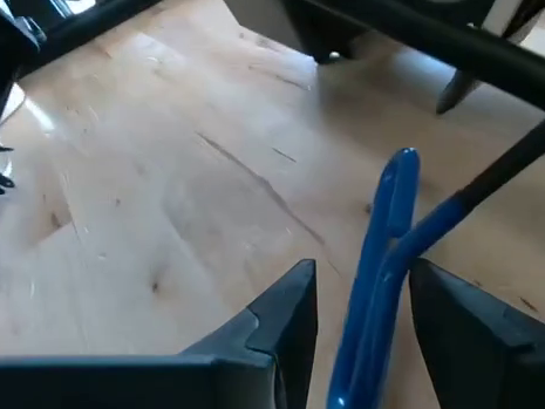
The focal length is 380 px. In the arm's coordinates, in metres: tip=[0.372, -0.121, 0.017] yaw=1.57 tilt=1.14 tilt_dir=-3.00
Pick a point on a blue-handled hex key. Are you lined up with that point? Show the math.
Blue-handled hex key: pixel (376, 267)
Going straight down, the gripper lands at: (371, 286)
Gap right in the picture ≈ 0.001 m
Gap up in the picture ≈ 0.011 m
Picture right, in the arm's axes = (cos(yaw), sin(yaw)) = (cos(1.57), sin(1.57)) = (0.001, 1.000)
Picture up, in the arm's axes = (-sin(yaw), cos(yaw)) = (-1.000, 0.001)
Move = gap right · picture right + gap up · picture up = 0.001 · (0.001, 1.000) + 0.011 · (-1.000, 0.001) = (-0.011, 0.001) m
Target = tip + move = (0.372, -0.121) + (-0.011, 0.001) = (0.361, -0.120) m
Length of the move = √((-0.011)² + 0.001²) = 0.011 m
Lined up (within 0.02 m)? 0.011 < 0.02, so yes
